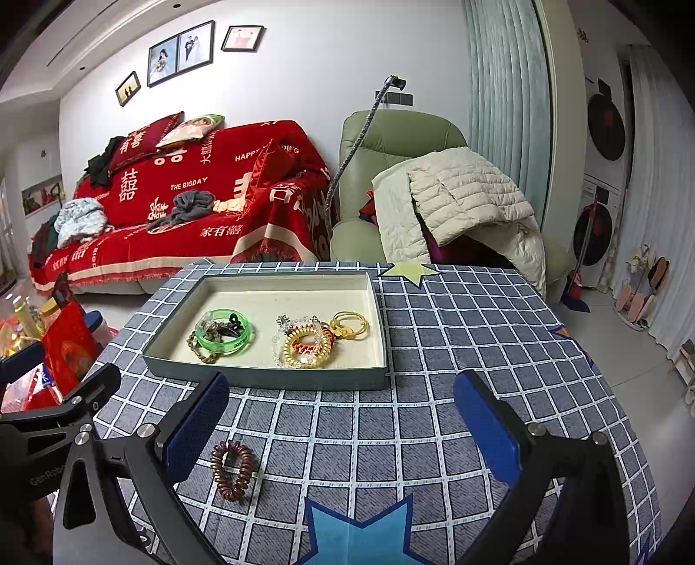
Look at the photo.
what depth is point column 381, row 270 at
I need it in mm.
503 mm
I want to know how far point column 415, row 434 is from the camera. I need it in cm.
22.1 cm
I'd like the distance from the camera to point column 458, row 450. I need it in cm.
20.0 cm
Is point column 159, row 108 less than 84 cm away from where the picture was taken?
No
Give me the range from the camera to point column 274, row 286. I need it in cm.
44.1 cm
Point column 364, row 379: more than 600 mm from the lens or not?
No
